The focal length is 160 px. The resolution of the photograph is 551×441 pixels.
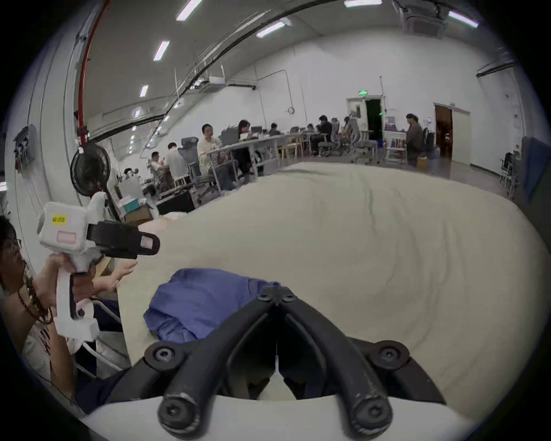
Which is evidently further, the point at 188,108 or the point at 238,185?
the point at 188,108

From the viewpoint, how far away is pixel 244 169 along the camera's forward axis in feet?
8.626

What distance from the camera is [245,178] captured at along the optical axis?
2.760 meters

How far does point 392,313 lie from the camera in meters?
0.198

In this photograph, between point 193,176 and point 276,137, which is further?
point 193,176

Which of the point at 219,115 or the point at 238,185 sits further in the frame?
the point at 219,115

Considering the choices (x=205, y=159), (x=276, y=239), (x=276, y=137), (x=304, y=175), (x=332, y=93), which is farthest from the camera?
(x=332, y=93)

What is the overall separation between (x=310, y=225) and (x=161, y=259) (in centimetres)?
49.7

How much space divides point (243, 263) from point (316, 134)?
4836 millimetres

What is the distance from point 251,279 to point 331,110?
24.220ft

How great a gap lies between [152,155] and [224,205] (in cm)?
391.8

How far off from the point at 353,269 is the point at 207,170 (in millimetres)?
2478

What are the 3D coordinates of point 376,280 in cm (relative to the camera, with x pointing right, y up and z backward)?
(19.7, -11.7, -26.7)

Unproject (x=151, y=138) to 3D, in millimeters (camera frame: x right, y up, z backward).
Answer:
(-6303, 4163, -5998)

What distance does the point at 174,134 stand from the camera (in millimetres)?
6671

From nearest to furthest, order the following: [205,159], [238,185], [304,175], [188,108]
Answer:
[304,175] < [205,159] < [238,185] < [188,108]

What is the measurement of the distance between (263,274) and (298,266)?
0.080 m

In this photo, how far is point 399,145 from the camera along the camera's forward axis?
8.268 ft

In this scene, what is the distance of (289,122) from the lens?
6.926 meters

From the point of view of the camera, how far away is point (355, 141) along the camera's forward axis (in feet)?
10.098

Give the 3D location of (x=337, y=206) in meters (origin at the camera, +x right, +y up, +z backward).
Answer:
(0.217, 0.051, -0.548)

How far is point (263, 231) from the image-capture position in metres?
0.491

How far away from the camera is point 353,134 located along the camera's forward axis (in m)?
3.067
